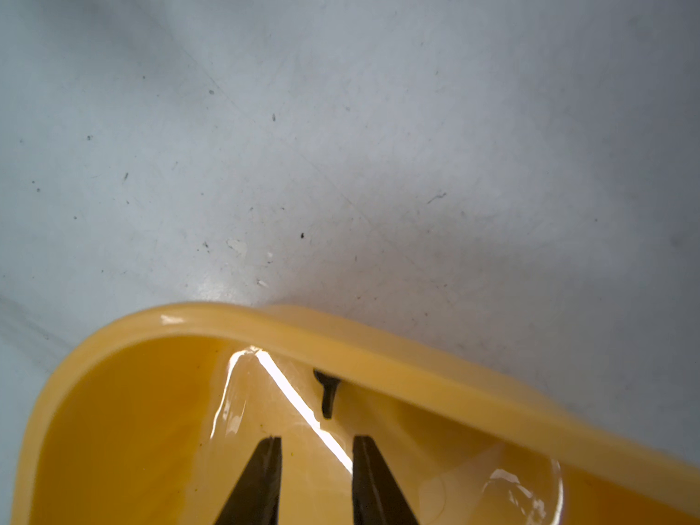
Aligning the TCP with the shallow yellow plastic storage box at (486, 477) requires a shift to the right.
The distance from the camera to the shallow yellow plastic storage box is 10.9 centimetres.
